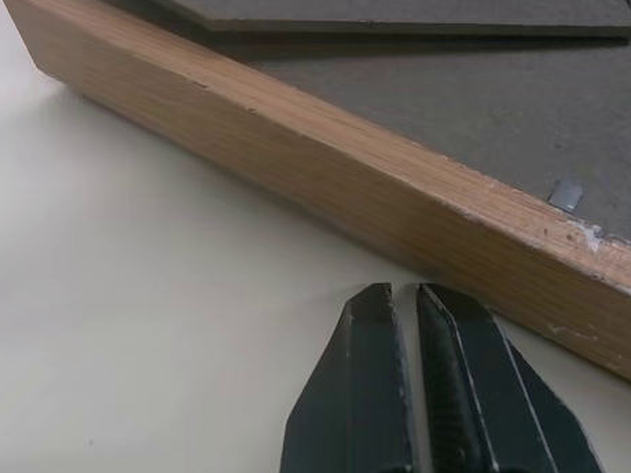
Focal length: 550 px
Operator: What is the distance between the camera and the point at x=162, y=186?
Robot: Approx. 12.3 cm
Operator: Tell me which of the point at x=13, y=127 and the point at x=547, y=239 sits nearer to the lens.
Robot: The point at x=547, y=239
Operator: Of the point at x=129, y=139 and the point at x=521, y=131, which has the smaller depth?
Robot: The point at x=521, y=131
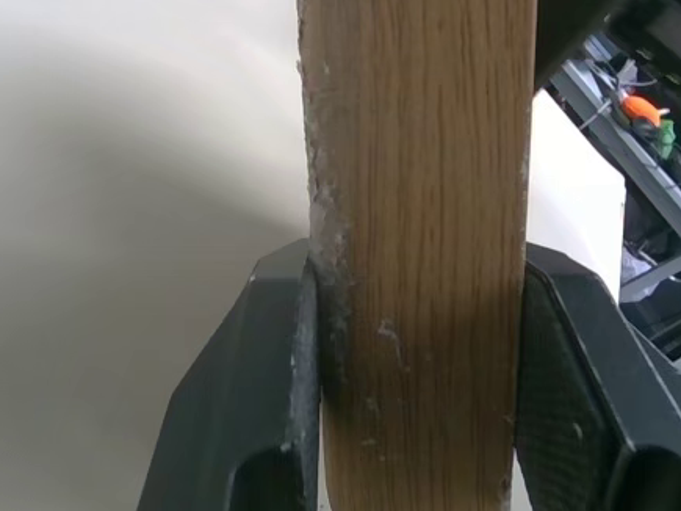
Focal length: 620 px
Operator: What is the distance between the camera and the point at x=464, y=168?
Robot: Approx. 7.2 cm
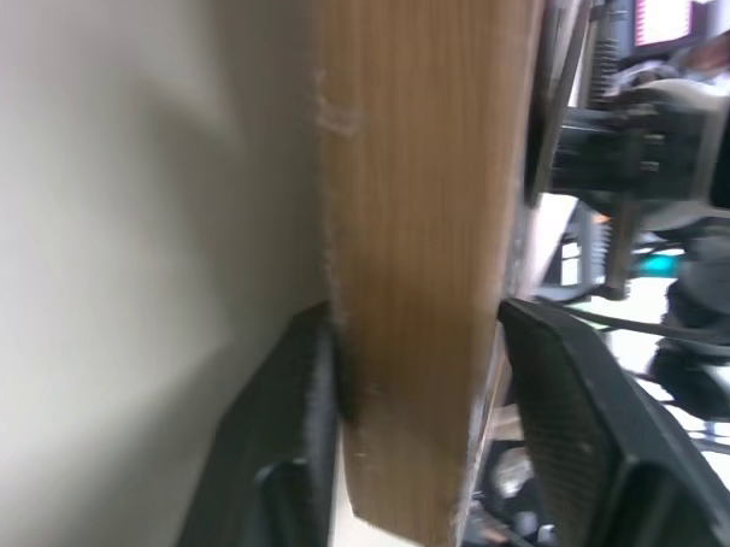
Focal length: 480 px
Operator: What is the distance between the camera and the point at x=352, y=13?
Robot: Approx. 6.3 cm
